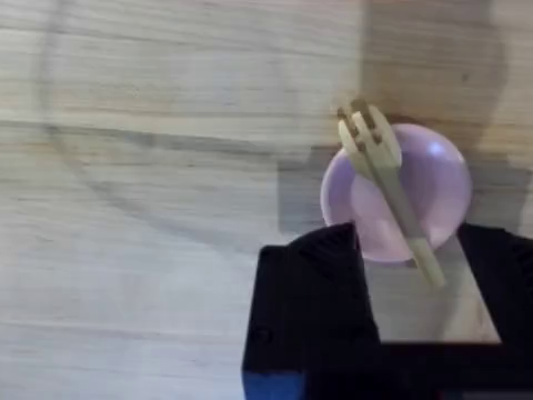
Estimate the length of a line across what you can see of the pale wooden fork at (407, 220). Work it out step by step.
Physical size ≈ 11.2 cm
Endpoints: (349, 103), (440, 285)
Size in pixels = sqrt((440 - 349)^2 + (285 - 103)^2) = 203 px
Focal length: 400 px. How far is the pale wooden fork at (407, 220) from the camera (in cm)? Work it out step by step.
Depth = focal length * physical size / size in pixels = 400 * 11.2 / 203 = 22.1 cm
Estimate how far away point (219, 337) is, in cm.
27.1
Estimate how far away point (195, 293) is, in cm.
25.6
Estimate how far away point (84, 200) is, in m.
0.229
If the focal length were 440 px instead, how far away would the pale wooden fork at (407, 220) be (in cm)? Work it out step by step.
Depth = focal length * physical size / size in pixels = 440 * 11.2 / 203 = 24.3 cm
